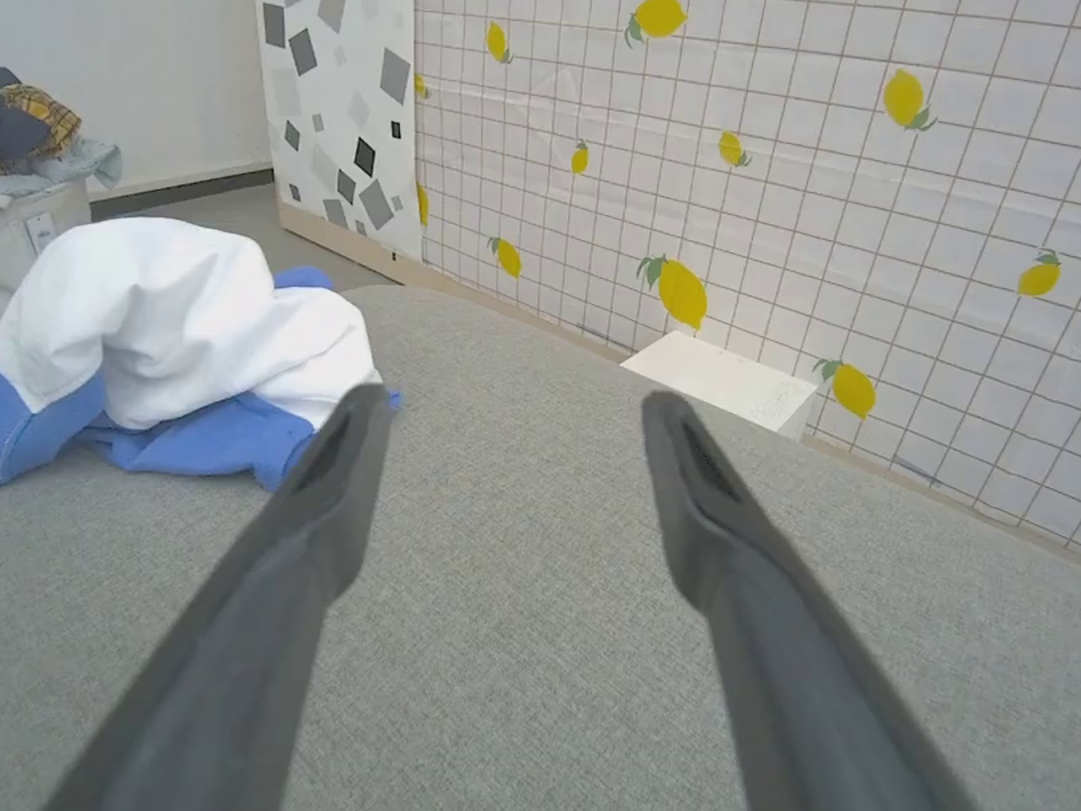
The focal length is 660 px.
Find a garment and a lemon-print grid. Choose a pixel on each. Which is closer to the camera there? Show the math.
Garment: at (179, 363), depth ≈ 32.9 cm
Lemon-print grid: at (855, 252), depth ≈ 79.8 cm
Depths: 32.9 < 79.8
Answer: garment
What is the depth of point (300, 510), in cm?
7.9
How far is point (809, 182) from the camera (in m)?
0.806
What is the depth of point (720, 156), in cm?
87.3
